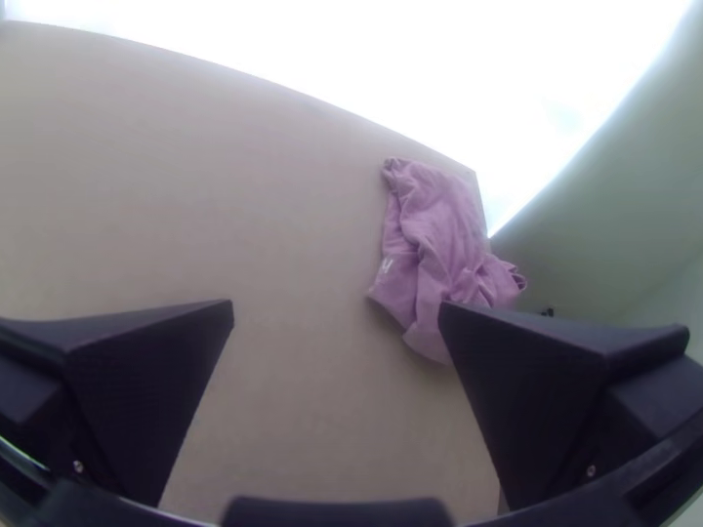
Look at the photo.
Need the farther of the surface at (x=133, y=188) and the surface at (x=122, y=64) from the camera. The surface at (x=122, y=64)
Is the surface at (x=496, y=278) nearer the camera than the surface at (x=52, y=210), or is it the reverse? The surface at (x=52, y=210)
The surface at (x=225, y=28) is how far from the surface at (x=403, y=151), in meters? Around 0.511 m
Estimate depth: the surface at (x=225, y=28). Use meters. Around 0.580 m
Tell me how far into the scene the surface at (x=125, y=63) sits, measured from the camera. Use meters. Around 0.379 m
Depth to the surface at (x=403, y=151), please. Use meters. Around 0.511 m
